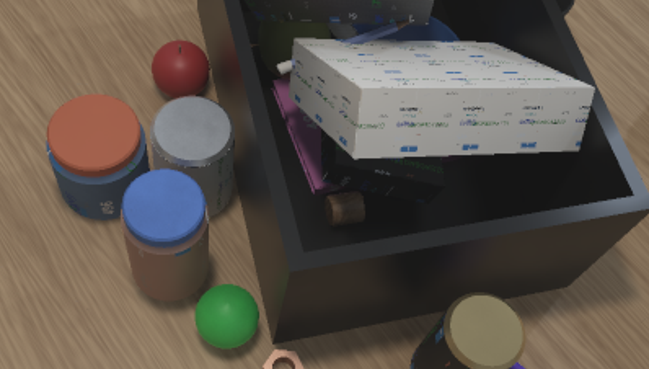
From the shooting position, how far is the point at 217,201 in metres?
0.728

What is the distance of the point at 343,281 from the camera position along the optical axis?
1.951 feet

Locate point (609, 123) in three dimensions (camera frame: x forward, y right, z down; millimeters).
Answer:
(656, 238, -51)

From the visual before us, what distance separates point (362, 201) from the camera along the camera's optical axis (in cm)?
74.5

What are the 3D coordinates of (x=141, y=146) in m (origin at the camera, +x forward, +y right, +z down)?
(0.690, -0.166, -0.034)

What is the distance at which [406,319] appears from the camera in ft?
2.383

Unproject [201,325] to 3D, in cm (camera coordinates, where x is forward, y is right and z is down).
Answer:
(65.5, -10.6, 12.2)

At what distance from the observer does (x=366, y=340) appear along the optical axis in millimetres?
710

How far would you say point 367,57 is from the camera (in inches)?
26.48

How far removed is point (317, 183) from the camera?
2.515 ft

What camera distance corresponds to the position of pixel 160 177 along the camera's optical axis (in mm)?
619

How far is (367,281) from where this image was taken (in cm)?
60.8
